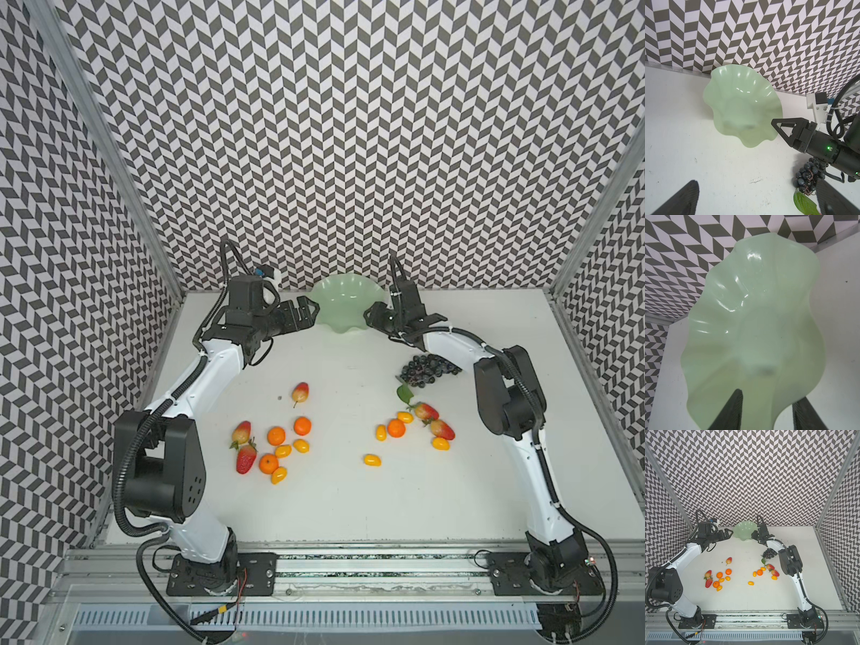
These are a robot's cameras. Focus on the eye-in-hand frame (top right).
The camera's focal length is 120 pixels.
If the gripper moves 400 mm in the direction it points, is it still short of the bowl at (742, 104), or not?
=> No
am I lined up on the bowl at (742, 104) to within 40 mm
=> No
